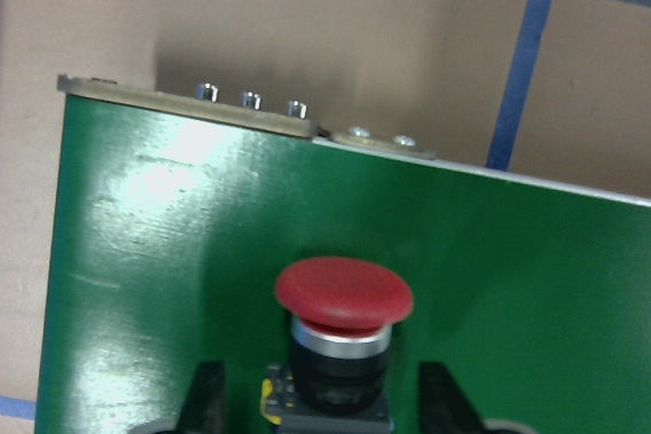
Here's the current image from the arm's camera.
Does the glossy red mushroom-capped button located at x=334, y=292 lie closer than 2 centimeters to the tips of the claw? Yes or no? No
